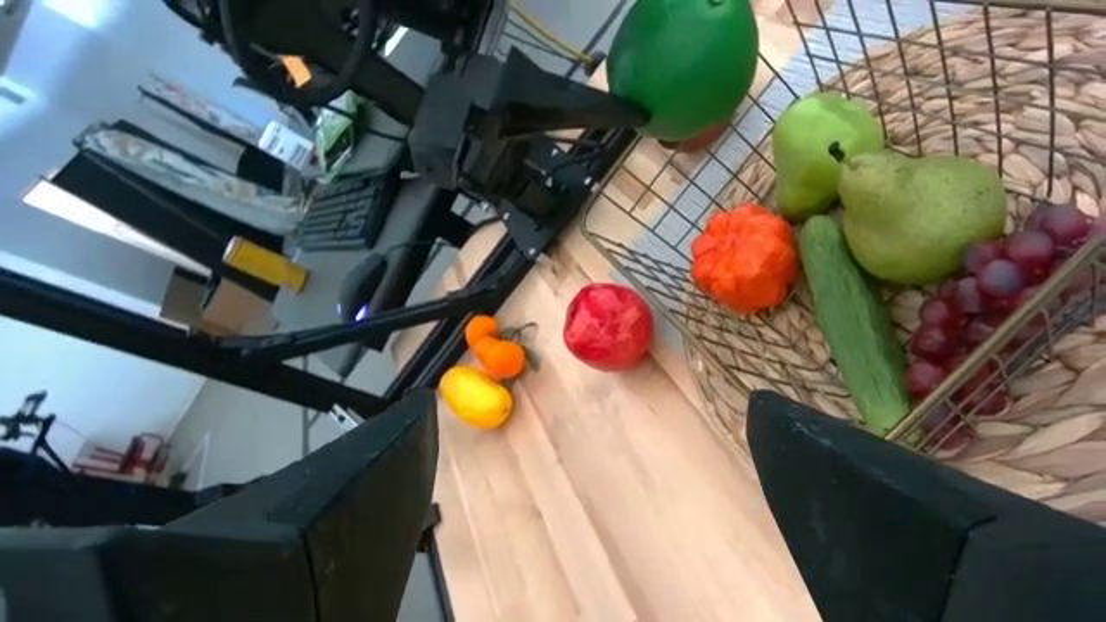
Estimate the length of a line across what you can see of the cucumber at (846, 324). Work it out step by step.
Physical size ~ 4.2 cm
Opposite edges: (824, 335), (887, 307)
Size in the image = sqrt((887 - 824)**2 + (335 - 307)**2) = 69 px
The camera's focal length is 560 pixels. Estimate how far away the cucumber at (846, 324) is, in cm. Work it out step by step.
Distance = focal length * physical size / size in the image = 560 * 4.2 / 69 = 34.1 cm
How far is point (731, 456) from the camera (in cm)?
41.9
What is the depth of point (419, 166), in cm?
24.3
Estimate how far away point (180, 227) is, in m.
4.320
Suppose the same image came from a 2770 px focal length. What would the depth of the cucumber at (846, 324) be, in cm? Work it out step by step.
Distance = focal length * physical size / size in the image = 2770 * 4.2 / 69 = 168.6 cm
